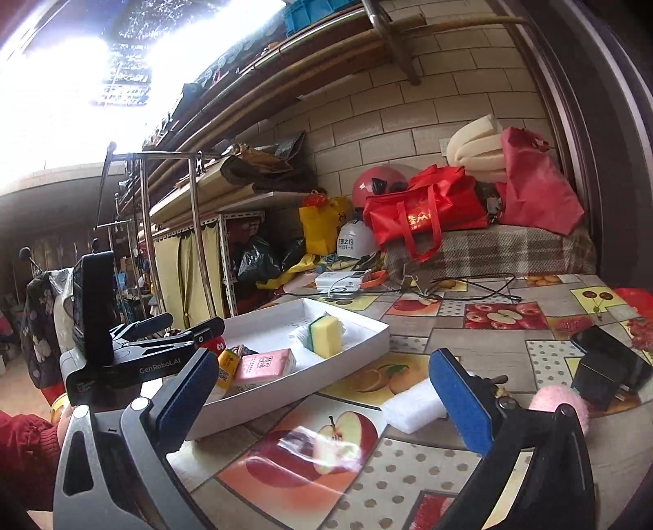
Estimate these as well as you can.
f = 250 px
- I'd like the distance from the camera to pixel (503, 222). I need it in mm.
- 659 mm
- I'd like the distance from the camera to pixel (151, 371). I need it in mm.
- 139 mm
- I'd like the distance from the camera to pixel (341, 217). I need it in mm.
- 1071 mm
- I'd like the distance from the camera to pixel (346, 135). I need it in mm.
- 1140 mm
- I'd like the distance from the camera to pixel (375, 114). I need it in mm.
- 1028 mm
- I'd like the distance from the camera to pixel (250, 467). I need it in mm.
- 170 mm
